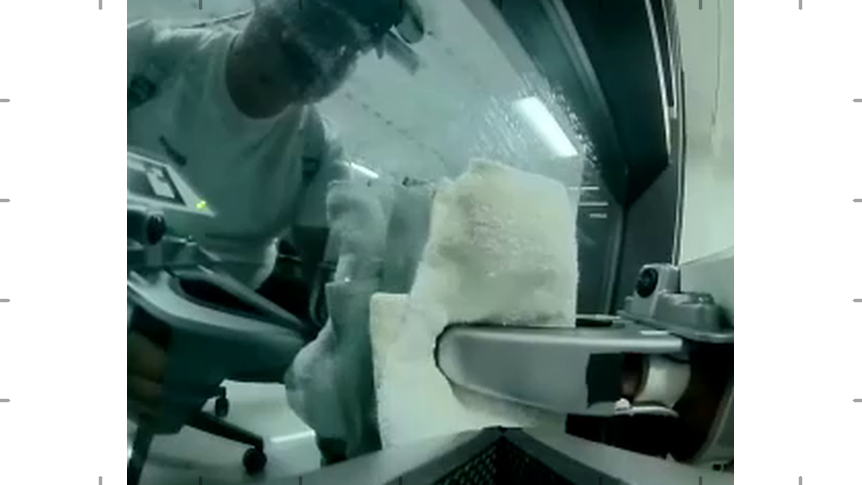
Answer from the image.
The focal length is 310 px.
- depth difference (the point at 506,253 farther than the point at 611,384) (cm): 3.1
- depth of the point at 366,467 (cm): 7.2
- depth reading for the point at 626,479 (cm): 5.1
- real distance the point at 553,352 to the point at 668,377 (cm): 5.2
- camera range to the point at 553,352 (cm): 10.4
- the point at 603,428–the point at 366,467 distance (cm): 11.8
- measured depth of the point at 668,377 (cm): 9.3
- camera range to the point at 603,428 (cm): 12.0
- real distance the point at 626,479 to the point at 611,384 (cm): 5.0
